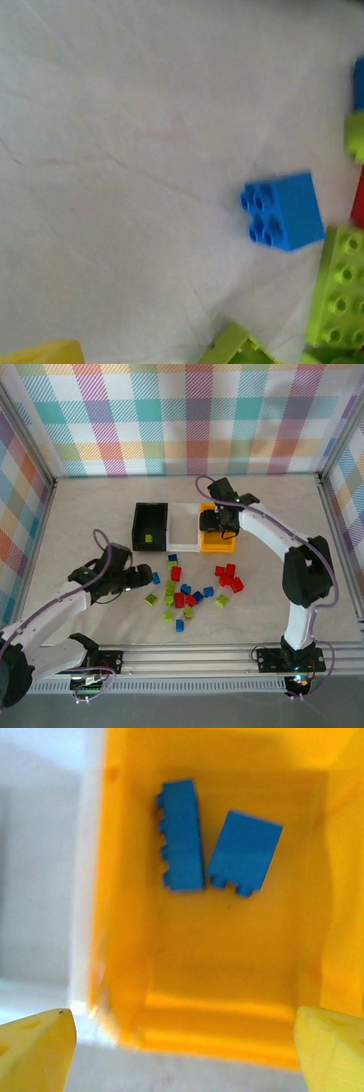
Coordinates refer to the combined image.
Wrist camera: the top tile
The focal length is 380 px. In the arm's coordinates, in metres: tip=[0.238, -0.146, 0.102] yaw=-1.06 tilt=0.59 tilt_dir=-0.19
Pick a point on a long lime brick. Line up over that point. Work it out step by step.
Long lime brick: at (345, 288)
Where the gripper would land: (163, 291)
Gap right in the image ≈ 0.094 m
Gap up in the image ≈ -0.004 m
Image right, in the arm's axes = (cos(yaw), sin(yaw)) = (cos(-1.06), sin(-1.06)) = (0.489, -0.872)
Image up, in the arm's axes = (-sin(yaw), cos(yaw)) = (0.872, 0.489)
Move = gap right × image right + gap up × image up = 0.094 × (0.489, -0.872) + (-0.004) × (0.872, 0.489) = (0.042, -0.084) m
Goal = tip + move = (0.238, -0.146) + (0.042, -0.084) = (0.280, -0.230) m
Distance to move = √(0.042² + (-0.084)²) = 0.094 m
Lined up before the move (within 0.02 m)? 0.094 ≥ 0.02, so no
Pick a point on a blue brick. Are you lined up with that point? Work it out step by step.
Blue brick: at (284, 210)
Where the gripper would land: (163, 291)
Gap right in the image ≈ 0.043 m
Gap up in the image ≈ 0.036 m
Image right, in the arm's axes = (cos(yaw), sin(yaw)) = (cos(-1.06), sin(-1.06)) = (0.489, -0.872)
Image up, in the arm's axes = (-sin(yaw), cos(yaw)) = (0.872, 0.489)
Move = gap right × image right + gap up × image up = 0.043 × (0.489, -0.872) + 0.036 × (0.872, 0.489) = (0.052, -0.020) m
Goal = tip + move = (0.238, -0.146) + (0.052, -0.020) = (0.290, -0.166) m
Distance to move = √(0.052² + (-0.020)²) = 0.056 m
Lined up (within 0.02 m)? 0.056 ≥ 0.02, so no
